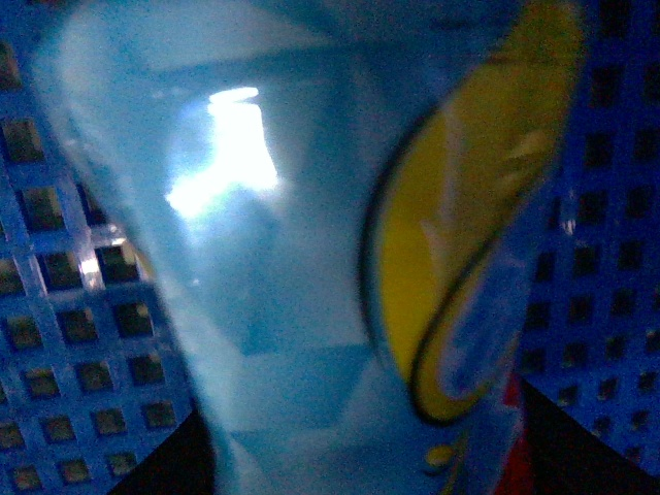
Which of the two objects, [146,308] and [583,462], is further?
[146,308]

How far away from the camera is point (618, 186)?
100 mm

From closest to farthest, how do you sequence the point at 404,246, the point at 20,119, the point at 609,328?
1. the point at 404,246
2. the point at 20,119
3. the point at 609,328

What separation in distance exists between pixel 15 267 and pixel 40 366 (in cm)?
2.7

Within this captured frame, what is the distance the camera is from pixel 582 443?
0.213ft

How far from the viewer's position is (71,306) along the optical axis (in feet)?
0.319

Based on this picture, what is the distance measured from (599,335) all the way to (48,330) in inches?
5.71

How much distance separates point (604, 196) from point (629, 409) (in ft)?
0.231

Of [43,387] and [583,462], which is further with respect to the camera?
[43,387]

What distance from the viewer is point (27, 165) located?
85mm

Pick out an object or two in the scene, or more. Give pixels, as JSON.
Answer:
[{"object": "drink", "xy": [310, 259]}]

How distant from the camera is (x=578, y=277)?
0.353ft

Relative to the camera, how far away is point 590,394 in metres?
0.120

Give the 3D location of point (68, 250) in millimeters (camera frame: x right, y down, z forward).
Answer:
(-59, -1, 92)

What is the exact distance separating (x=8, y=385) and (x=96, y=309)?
0.103 ft

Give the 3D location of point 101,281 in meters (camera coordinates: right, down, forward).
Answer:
(-0.054, 0.007, 0.096)

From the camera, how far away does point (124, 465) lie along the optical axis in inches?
4.42

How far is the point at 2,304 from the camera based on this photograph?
0.095 m
